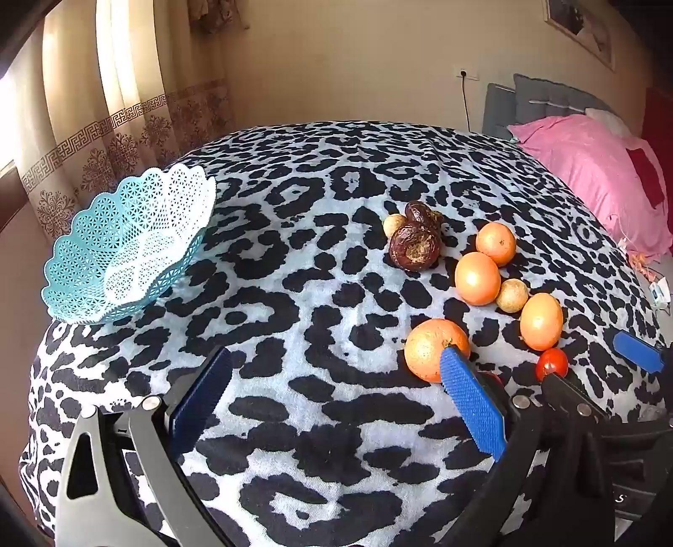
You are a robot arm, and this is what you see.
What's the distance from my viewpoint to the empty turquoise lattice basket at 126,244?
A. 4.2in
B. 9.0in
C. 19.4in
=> B. 9.0in
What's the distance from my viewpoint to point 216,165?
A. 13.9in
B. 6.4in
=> A. 13.9in
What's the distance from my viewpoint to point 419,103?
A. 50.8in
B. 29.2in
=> A. 50.8in
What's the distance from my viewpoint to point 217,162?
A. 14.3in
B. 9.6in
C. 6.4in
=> A. 14.3in
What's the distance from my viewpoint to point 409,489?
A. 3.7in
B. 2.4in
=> A. 3.7in
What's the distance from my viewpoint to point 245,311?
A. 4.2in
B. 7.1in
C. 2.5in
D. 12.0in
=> B. 7.1in
